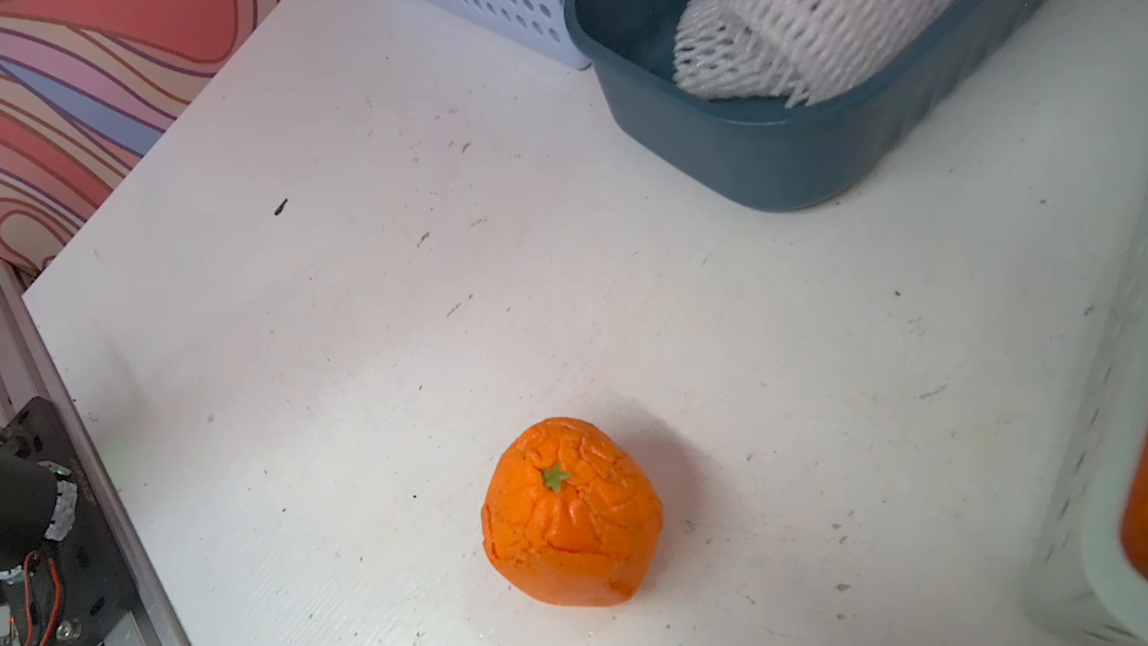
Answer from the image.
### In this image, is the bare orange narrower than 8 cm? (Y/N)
Y.

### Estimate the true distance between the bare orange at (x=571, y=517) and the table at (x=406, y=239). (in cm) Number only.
22.6

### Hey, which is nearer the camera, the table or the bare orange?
bare orange

